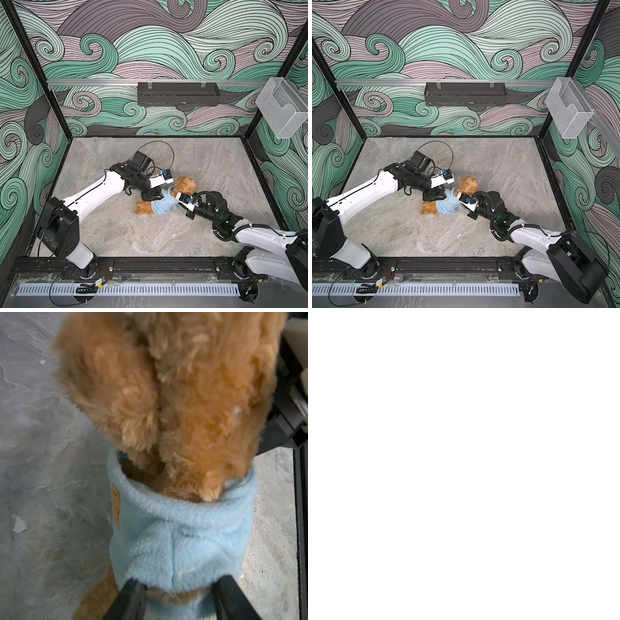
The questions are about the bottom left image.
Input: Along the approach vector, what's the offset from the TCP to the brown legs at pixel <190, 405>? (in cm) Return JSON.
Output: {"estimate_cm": 0.9}
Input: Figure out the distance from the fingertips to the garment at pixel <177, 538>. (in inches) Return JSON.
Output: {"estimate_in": 1.1}
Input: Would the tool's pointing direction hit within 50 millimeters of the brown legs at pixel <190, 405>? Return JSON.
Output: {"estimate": false}
